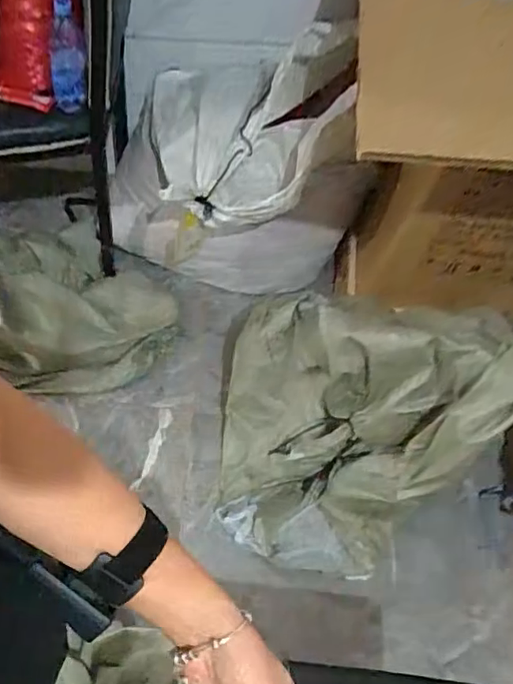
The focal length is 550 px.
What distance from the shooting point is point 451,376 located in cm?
109.8

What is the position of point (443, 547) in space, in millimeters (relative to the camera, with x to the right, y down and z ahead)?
(405, 484, 1315)

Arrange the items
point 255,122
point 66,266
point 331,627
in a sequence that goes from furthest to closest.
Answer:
point 66,266
point 255,122
point 331,627

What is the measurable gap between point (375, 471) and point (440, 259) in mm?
528

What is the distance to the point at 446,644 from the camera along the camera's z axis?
1.199m

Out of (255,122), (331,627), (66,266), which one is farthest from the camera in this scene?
(66,266)

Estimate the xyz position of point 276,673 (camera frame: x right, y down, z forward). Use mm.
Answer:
(16, 221, 338)

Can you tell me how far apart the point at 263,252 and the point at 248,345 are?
29.5cm

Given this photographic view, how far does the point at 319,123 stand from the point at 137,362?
604mm

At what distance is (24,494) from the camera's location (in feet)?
0.920

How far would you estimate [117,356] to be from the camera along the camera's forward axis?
139.5 cm

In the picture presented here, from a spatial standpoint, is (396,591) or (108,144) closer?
(396,591)

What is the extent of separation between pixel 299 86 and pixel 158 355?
636mm

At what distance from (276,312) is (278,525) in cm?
47.7

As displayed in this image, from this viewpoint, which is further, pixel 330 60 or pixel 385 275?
pixel 385 275

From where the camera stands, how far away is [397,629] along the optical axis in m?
1.191

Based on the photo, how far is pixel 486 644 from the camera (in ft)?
3.942

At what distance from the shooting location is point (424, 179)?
1411 millimetres

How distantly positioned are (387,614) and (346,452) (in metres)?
0.362

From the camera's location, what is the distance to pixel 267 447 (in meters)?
1.317

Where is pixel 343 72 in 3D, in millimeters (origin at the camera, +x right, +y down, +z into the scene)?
(136, -506, 1428)

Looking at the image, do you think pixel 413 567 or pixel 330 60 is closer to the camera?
pixel 413 567

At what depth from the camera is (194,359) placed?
59.09 inches
